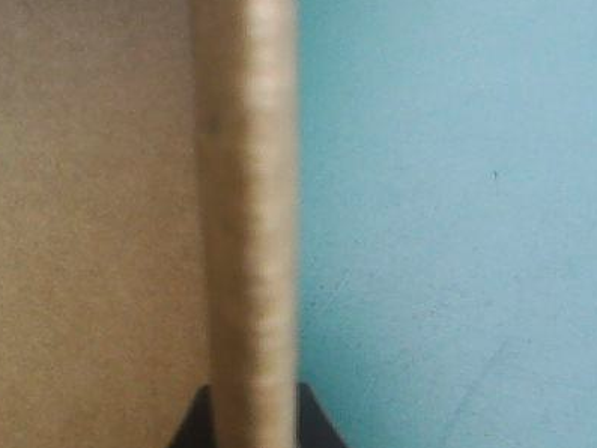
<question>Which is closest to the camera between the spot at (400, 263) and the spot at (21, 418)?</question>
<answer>The spot at (21, 418).</answer>
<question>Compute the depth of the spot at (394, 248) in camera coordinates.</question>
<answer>Around 0.393 m.</answer>
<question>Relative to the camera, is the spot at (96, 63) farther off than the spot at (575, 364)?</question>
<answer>No.</answer>
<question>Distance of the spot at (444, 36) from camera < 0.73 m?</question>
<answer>Yes.</answer>
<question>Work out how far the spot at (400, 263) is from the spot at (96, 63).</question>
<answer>Around 0.261 m.</answer>
